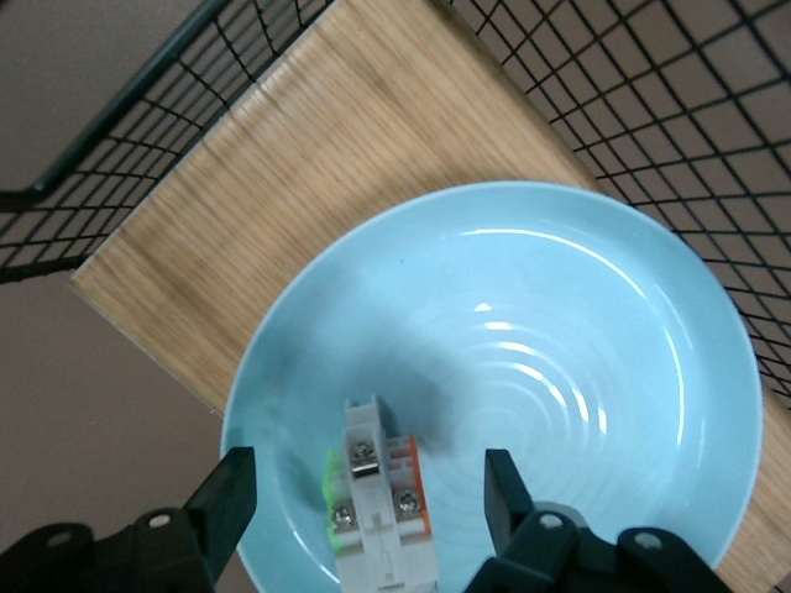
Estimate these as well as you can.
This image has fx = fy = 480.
[INFO] the terminal block at column 377, row 507 vs the plate at column 556, row 347 nearest fingers: the terminal block
